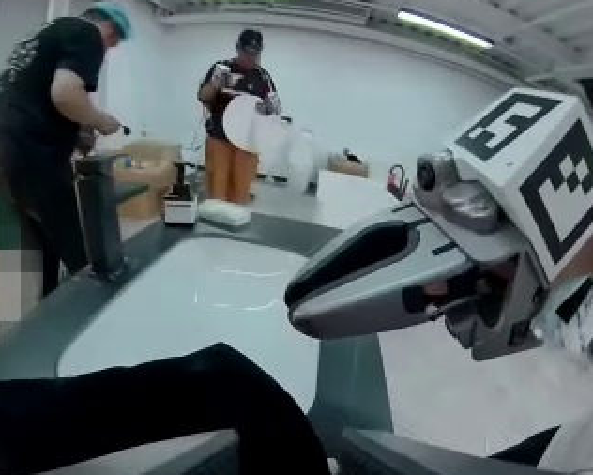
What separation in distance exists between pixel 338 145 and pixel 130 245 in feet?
14.405

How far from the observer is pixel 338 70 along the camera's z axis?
4.126 m

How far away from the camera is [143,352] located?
0.291 m

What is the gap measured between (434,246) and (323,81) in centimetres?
472.3

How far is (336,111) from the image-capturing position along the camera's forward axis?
434.4 cm

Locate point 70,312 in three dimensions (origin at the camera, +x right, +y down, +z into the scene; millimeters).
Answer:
(-302, 89, 306)

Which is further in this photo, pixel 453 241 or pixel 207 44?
pixel 207 44

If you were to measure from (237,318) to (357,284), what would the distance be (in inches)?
11.27

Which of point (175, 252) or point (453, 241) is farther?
point (175, 252)

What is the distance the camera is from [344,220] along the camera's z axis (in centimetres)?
184.0

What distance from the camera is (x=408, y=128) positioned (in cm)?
433.4

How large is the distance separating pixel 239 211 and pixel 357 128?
4222 mm

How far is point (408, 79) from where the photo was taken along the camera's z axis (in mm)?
4077

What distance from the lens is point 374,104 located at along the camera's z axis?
425.9 cm

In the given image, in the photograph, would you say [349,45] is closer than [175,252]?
No

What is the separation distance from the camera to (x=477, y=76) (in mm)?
3882

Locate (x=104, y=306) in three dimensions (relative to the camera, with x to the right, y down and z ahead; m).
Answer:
(-0.264, 0.087, 0.334)
